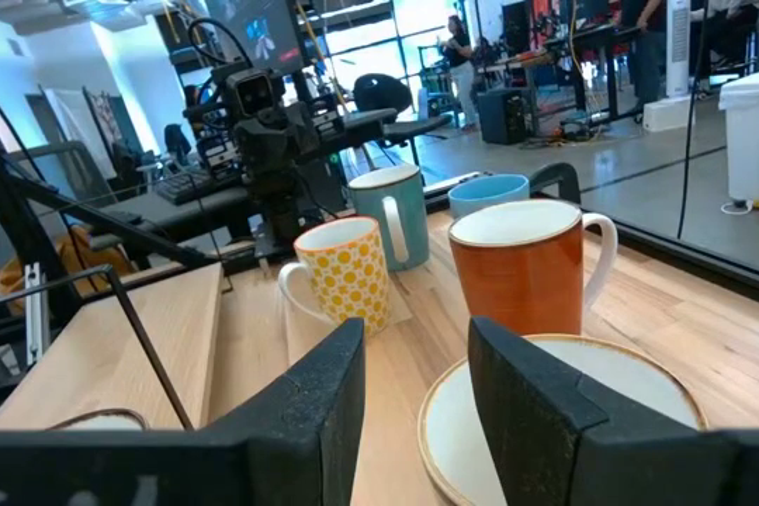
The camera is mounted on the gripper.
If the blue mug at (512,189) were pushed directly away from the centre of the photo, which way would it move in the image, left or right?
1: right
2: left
1
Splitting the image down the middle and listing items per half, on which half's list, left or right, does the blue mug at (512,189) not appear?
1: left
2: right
1
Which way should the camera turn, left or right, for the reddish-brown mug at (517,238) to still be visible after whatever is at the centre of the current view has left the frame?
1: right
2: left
1
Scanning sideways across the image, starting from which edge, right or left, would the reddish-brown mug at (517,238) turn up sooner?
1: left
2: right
2
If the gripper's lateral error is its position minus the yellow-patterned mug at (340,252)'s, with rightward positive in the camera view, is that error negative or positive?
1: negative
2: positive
2
